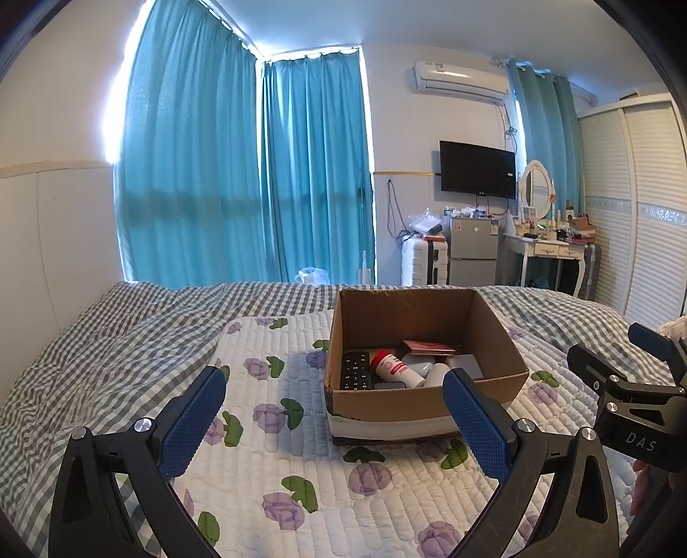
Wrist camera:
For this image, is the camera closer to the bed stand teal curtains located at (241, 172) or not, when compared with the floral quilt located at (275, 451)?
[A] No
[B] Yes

[A]

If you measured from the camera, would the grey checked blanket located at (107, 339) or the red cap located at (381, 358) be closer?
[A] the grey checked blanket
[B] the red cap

[B]

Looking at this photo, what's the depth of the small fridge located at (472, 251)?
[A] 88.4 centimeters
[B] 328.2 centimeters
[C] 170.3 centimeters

[C]

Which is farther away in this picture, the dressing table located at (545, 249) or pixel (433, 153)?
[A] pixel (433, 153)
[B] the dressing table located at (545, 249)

[A]

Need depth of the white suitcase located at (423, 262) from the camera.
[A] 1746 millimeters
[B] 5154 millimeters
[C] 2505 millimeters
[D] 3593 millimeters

[A]

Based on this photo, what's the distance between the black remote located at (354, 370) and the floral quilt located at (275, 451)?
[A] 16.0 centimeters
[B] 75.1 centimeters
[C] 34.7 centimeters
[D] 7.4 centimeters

[A]

